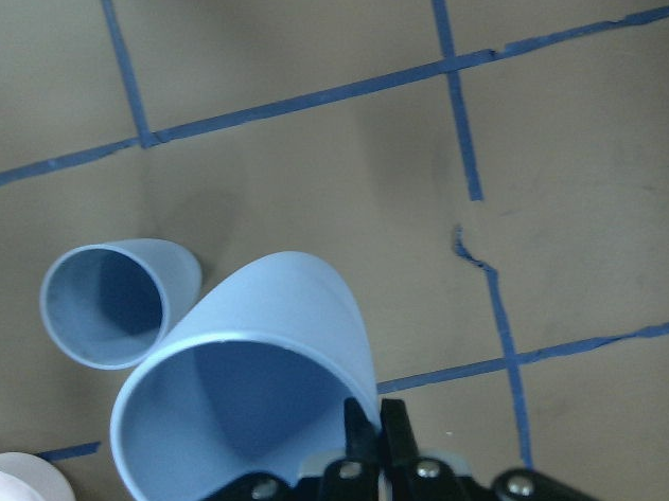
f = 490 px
How far is the spot at (60,284) from the spot at (406,323), in centimetres? Roughly is fine. Return JSON.

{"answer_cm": 25}

How far is the spot at (36,175) from the spot at (39,296), in centimetres? Roughly is fine. Return JSON.

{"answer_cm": 10}

How far is the spot at (629,335) from the spot at (219,127), in centimetres? Roughly is fine. Return JSON.

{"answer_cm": 36}

